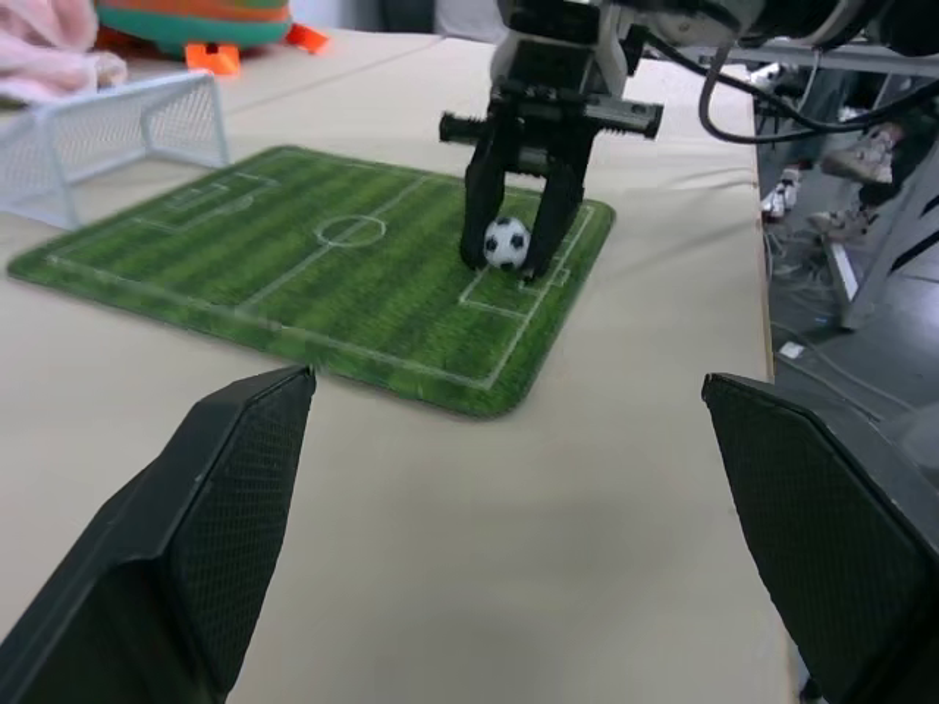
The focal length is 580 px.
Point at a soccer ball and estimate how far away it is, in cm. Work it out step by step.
Position in the image: (506, 241)
Edge pixels: (501, 269), (511, 219)
Span in pixels = √((511 − 501)² + (269 − 219)²) = 51 px
Physical span ≈ 2.3 cm
Distance from the camera = focal length × physical span / span in pixels = 580 × 2.3 / 51 = 26.2 cm
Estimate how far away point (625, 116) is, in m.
0.243
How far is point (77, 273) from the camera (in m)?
0.241
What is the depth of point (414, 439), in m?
0.172
